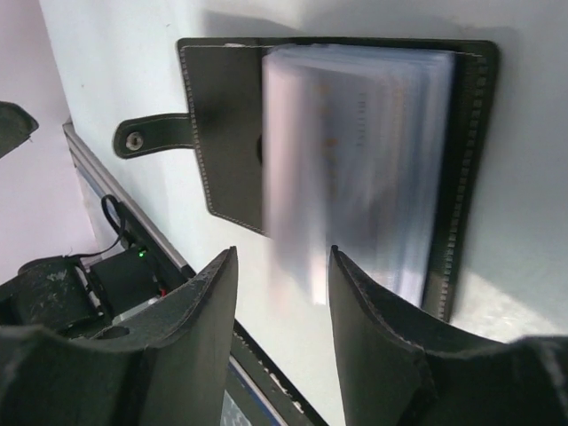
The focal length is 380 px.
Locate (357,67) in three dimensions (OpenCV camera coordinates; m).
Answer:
(0.024, -0.047, 0.123)

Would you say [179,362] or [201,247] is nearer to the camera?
[179,362]

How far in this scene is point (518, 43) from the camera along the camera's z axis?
100 millimetres

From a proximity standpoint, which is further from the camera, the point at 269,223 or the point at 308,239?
the point at 269,223

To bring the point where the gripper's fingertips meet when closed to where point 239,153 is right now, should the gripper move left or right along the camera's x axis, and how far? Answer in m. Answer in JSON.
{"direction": "left", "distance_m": 0.023}

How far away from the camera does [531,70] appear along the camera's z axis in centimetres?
10.0

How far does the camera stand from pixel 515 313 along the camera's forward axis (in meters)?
0.128

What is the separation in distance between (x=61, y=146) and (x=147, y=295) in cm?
34.4

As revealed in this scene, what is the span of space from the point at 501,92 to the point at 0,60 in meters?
0.606

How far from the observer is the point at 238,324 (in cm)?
33.3

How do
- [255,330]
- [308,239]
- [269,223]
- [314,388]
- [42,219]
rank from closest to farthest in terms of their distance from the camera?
[308,239], [269,223], [314,388], [255,330], [42,219]

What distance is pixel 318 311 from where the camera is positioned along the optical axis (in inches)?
8.83

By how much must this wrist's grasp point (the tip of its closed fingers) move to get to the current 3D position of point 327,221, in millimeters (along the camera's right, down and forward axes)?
(19, -13, 11)

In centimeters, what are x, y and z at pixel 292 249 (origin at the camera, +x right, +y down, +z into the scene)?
(0.4, 1.8, 18.8)

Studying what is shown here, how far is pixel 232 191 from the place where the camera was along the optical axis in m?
0.222

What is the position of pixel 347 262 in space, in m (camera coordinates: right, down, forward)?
(0.021, 0.016, 0.124)

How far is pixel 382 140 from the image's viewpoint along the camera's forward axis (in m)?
0.125

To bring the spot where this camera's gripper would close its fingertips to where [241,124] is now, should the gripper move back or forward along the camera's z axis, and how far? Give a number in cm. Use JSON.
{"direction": "forward", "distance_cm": 4.3}

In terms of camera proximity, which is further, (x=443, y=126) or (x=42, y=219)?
(x=42, y=219)

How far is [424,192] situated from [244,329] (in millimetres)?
240

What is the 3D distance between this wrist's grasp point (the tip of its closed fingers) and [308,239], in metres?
0.028

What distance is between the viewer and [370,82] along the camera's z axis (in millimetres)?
120

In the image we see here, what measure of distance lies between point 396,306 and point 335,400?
18.6 cm

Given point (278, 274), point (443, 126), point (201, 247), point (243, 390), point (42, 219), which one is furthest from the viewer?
point (42, 219)

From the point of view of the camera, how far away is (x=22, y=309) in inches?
13.68

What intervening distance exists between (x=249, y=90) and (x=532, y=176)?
0.122 metres

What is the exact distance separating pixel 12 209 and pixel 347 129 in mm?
662
